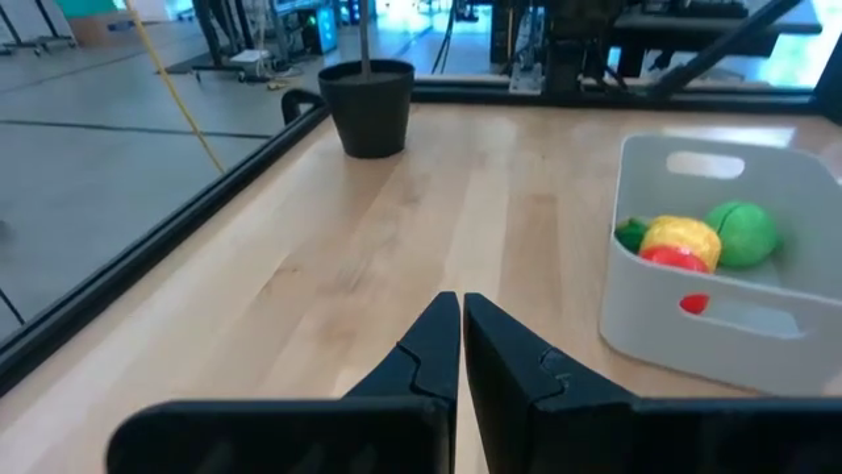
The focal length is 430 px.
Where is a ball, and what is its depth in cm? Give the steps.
Location: (741, 221)
Edge pixels: (733, 202), (755, 265)
Span in pixels = √((755 - 733)² + (265 - 202)²) = 67 px
Real span ≈ 5.1 cm
Distance = focal length · real span / span in pixels = 430 · 5.1 / 67 = 32.7 cm
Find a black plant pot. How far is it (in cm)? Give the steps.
Location: (366, 103)
Edge pixels: (329, 108), (408, 108)
Span in pixels = 408 - 329 = 79 px
Real span ≈ 9.4 cm
Distance = focal length · real span / span in pixels = 430 · 9.4 / 79 = 51.2 cm
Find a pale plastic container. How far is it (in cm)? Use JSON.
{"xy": [761, 342], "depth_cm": 23.6}
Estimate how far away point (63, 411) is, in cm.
25.9
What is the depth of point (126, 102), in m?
3.71
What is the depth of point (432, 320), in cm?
8.8
